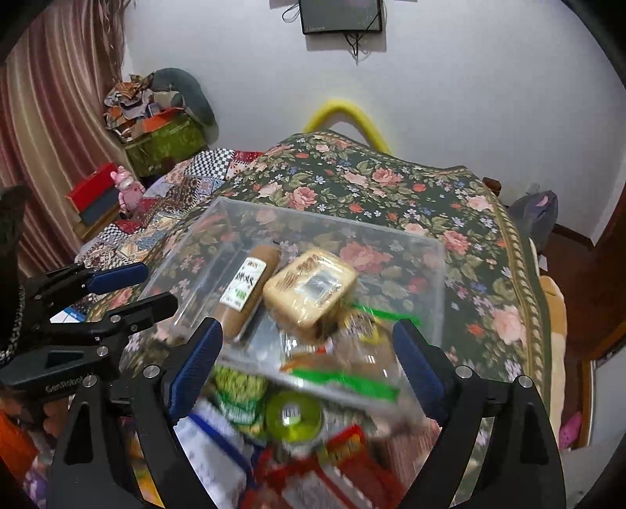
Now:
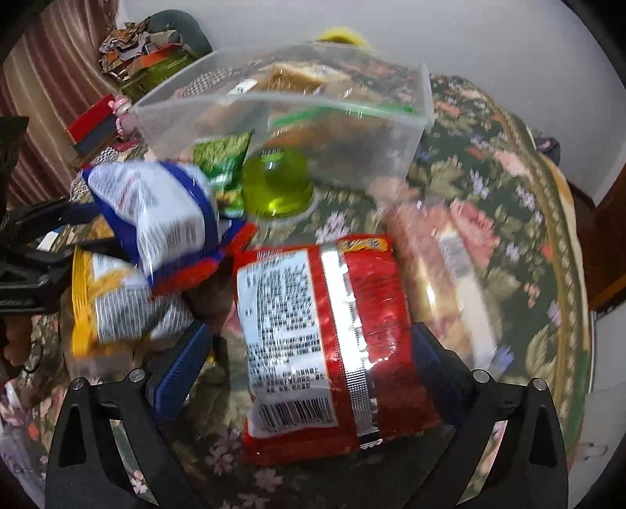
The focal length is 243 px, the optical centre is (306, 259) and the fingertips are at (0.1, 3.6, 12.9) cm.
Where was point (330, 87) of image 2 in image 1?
[340, 345]
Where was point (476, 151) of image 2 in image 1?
[476, 327]
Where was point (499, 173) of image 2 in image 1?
[492, 347]
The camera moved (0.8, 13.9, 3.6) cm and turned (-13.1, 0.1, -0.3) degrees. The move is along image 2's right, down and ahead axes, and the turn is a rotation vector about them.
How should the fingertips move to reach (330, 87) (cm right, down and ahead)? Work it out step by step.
Match in image 1: (340, 345)
Lens distortion: too large to triangulate
Depth by eye ≈ 13.8 cm
Right of the camera ≈ 1.7 cm
Down from the camera ≈ -12.0 cm
From the fingertips = (right, down, depth) - fingertips = (1.7, -12.0, 13.8) - (0.1, 3.6, 12.9) = (1.6, -15.6, 0.9) cm
Is that point where the fingertips would close? no
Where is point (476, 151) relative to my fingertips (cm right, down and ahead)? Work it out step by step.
Match in image 1: (476, 327)
Lens distortion: too large to triangulate
Depth by eye ≈ 19.0 cm
Right of the camera ≈ 18.0 cm
Down from the camera ≈ -11.4 cm
From the fingertips = (right, down, depth) - fingertips = (18.0, -11.4, 19.0) - (0.1, 3.6, 12.9) = (17.9, -15.0, 6.1) cm
Is that point where the fingertips would close? no
